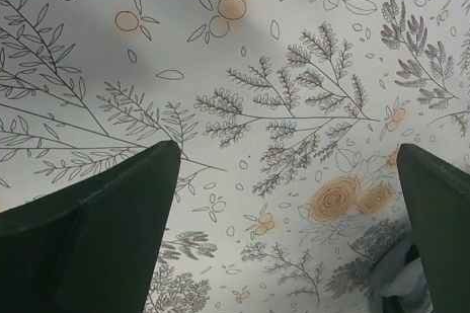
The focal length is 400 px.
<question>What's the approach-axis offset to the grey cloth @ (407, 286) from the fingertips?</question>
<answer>Roughly 1.6 cm.</answer>
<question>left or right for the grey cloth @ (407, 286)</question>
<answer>Going by the photo, right.</answer>
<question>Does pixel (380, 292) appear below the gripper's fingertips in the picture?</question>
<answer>Yes.</answer>
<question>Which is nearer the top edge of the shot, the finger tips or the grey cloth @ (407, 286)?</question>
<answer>The finger tips are nearer the top of the shot than the grey cloth @ (407, 286).</answer>
